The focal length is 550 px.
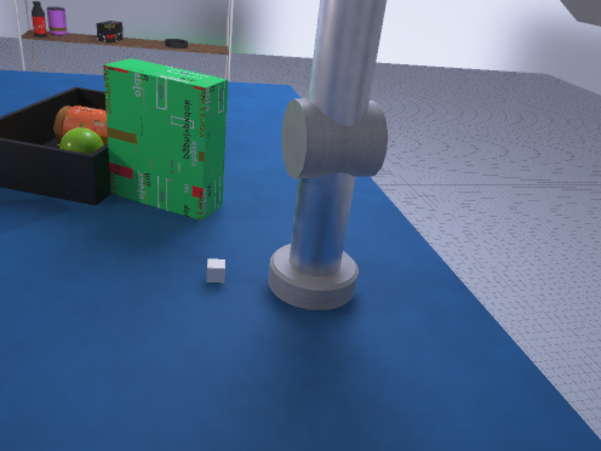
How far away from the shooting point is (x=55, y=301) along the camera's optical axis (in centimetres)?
59.3

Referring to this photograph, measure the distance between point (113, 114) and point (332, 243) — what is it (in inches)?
14.97

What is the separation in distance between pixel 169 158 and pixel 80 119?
0.24 metres

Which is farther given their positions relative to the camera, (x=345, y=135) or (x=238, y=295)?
(x=238, y=295)

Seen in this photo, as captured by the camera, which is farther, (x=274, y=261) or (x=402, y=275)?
(x=402, y=275)

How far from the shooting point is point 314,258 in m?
0.62

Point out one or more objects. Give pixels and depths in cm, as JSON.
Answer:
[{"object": "box", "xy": [166, 136], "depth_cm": 75.4}, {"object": "block", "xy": [216, 270], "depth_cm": 64.8}]

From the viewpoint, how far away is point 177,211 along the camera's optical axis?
80.0 cm

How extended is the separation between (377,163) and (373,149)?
1.8 centimetres

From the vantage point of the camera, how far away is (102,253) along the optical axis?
68.6 centimetres

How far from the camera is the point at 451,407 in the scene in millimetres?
516

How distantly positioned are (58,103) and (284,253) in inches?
22.96

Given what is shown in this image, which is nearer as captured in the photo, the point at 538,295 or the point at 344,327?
the point at 344,327

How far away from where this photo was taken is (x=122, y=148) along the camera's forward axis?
0.79 m

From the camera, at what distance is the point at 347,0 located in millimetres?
494

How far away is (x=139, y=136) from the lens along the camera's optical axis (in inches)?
30.33

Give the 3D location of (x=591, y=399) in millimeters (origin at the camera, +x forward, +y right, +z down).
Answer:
(1517, 819, 489)

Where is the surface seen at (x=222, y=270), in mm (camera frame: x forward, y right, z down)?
(649, -93, 54)
